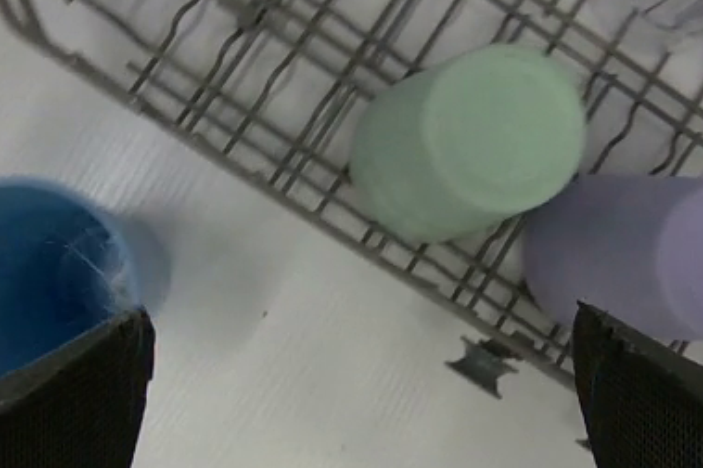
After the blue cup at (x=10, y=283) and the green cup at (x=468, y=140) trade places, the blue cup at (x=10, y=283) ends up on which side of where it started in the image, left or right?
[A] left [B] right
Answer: B
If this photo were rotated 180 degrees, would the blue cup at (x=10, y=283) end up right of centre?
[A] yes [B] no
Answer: A
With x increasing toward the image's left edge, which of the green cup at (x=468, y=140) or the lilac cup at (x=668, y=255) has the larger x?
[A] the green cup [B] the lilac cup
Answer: A
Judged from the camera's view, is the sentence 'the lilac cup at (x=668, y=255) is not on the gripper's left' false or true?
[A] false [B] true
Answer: B
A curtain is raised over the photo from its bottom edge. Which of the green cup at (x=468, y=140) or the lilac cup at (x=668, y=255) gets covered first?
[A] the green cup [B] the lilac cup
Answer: B
